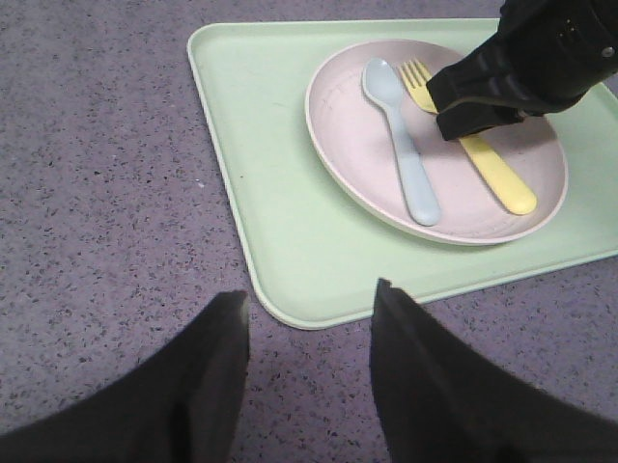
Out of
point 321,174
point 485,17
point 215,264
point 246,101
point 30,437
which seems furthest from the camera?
point 485,17

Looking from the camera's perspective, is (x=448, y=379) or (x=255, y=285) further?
(x=255, y=285)

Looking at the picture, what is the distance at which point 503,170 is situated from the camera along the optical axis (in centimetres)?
34.8

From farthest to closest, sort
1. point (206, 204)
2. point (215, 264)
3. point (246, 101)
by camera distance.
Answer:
point (246, 101) > point (206, 204) > point (215, 264)

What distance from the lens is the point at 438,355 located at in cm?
8.2

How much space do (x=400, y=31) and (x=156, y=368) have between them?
435 mm

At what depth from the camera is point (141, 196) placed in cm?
29.9

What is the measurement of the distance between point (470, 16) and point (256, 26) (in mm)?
243

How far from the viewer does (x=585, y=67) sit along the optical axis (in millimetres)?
252

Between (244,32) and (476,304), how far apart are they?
0.924 feet

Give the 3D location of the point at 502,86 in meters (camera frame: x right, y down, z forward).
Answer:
(0.109, -0.070, 0.270)

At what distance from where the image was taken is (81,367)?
0.771 feet

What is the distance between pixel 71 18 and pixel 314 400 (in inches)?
13.47

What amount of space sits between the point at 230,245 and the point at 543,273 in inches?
8.15

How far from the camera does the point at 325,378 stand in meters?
0.257

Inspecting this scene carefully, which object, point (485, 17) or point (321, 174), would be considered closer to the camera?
point (321, 174)

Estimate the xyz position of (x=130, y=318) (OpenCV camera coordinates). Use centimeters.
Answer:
(-9.5, 5.8, 25.4)

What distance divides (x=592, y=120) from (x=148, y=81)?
38.5 cm

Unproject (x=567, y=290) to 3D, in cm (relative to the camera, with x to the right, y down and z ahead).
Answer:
(17.4, 5.4, 32.2)

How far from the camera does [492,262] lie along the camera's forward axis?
0.319m

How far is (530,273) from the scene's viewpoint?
30.8 centimetres

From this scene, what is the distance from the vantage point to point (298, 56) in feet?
1.332

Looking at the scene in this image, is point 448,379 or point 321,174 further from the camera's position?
point 321,174
